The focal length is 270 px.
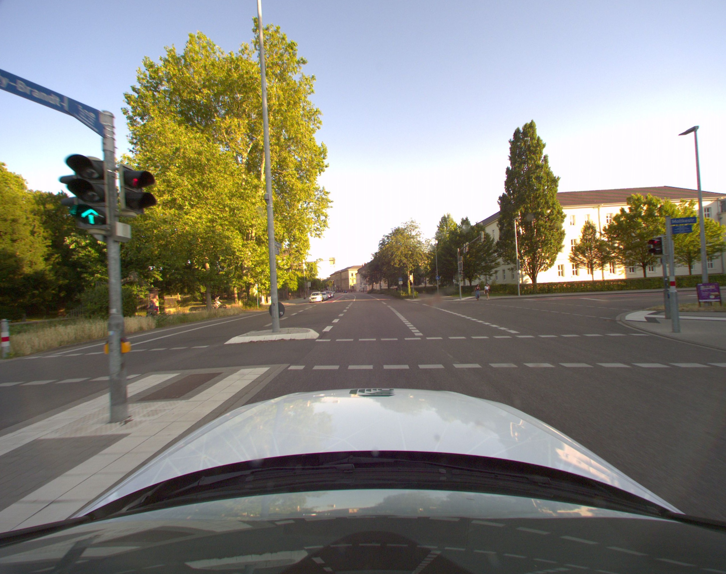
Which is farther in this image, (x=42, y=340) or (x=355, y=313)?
(x=355, y=313)

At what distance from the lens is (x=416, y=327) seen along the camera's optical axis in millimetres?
10466

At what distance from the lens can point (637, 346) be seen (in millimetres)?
6646

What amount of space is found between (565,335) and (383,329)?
5.71 m

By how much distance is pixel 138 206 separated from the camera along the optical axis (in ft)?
11.4

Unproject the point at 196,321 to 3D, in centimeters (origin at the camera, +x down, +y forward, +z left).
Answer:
(230, 1748, 1103)

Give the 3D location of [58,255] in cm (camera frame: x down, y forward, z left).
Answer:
(-381, 3495, 3986)

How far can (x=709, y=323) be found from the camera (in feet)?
30.1

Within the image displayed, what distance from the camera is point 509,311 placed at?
15.1 m

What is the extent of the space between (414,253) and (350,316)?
2289 cm

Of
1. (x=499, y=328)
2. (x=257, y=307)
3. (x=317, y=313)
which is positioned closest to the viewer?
(x=499, y=328)

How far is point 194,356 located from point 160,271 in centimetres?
4008

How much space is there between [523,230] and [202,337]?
3879 cm

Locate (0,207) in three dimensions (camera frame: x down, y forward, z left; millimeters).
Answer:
(-6357, 22374, 30259)

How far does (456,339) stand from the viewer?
7820 millimetres

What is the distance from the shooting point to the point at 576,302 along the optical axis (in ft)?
63.2

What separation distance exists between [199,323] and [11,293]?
880 inches

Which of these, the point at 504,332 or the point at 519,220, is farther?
the point at 519,220

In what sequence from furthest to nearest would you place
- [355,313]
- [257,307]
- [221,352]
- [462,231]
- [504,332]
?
[462,231], [257,307], [355,313], [504,332], [221,352]

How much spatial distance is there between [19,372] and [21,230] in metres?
25.8

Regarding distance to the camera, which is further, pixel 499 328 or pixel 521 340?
pixel 499 328

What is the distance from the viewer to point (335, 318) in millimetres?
14641

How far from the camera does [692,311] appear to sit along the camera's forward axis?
12.3 m
